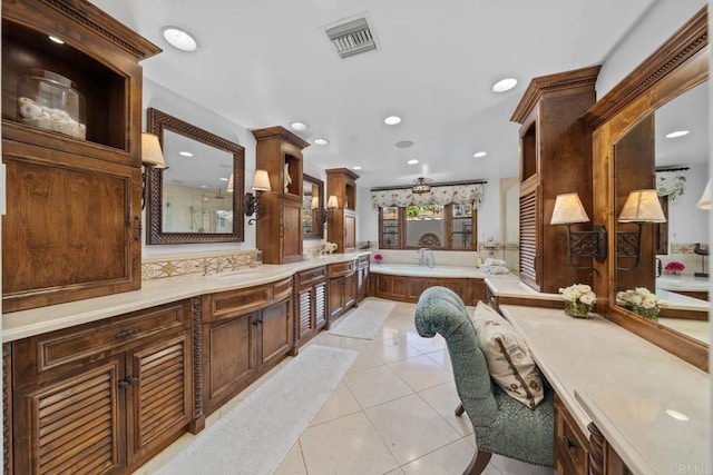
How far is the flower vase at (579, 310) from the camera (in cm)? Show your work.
Edge pixels: (564, 306), (593, 312)
Real span ≈ 18.0 cm
Span in pixels = √((593 − 564)² + (312 − 306)²) = 30 px
Focal length ≈ 280 px
Depth = focal length × real span / span in pixels = 280 × 18.0 / 30 = 168.0 cm
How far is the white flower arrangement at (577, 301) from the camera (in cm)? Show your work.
Edge pixels: (561, 297), (596, 297)
Real span ≈ 21.4 cm
Span in pixels = 596 − 561 = 35 px
Depth = focal length × real span / span in pixels = 280 × 21.4 / 35 = 171.2 cm
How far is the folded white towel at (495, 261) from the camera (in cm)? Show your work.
Edge pixels: (483, 262), (505, 262)
Real span ≈ 37.9 cm
Span in pixels = 505 − 483 = 22 px
Depth = focal length × real span / span in pixels = 280 × 37.9 / 22 = 482.4 cm
